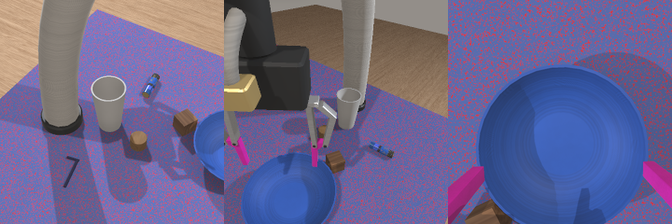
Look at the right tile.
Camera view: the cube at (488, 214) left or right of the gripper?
left
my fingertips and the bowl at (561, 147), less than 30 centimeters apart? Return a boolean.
true
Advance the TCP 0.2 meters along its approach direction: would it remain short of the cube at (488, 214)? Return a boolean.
false
